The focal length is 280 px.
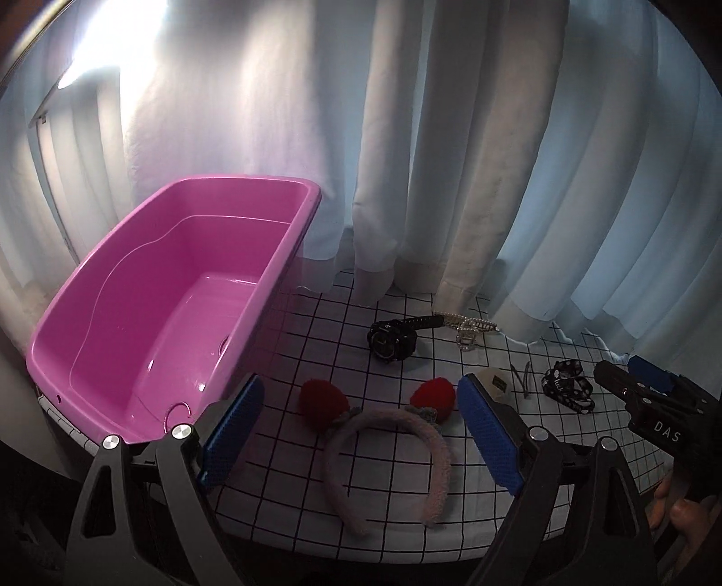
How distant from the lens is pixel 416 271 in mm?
445

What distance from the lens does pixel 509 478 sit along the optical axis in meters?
0.060

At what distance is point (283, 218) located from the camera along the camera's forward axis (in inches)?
14.45

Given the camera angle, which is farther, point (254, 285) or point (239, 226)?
point (254, 285)

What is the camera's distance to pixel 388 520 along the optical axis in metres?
0.237

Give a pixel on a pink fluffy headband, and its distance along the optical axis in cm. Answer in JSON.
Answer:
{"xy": [393, 469], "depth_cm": 28.2}

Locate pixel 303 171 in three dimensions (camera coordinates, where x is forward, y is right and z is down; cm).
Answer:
(32.4, -7.4, -16.8)

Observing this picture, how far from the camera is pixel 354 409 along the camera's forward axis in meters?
0.301

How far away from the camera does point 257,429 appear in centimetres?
29.3

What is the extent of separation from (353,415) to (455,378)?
0.549 ft

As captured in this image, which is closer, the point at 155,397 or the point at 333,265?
the point at 155,397

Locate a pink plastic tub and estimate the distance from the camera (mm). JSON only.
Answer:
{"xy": [181, 293], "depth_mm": 391}

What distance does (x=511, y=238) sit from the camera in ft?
1.340

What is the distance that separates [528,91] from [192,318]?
54.7 centimetres

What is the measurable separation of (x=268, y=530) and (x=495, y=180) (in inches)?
18.75

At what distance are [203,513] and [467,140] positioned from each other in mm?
380

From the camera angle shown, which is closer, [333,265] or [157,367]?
[157,367]

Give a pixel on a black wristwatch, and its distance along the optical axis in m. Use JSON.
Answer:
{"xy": [393, 338], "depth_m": 0.351}

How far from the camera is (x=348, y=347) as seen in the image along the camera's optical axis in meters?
0.392

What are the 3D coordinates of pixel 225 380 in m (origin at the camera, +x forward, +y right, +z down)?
(0.145, -0.080, 0.046)
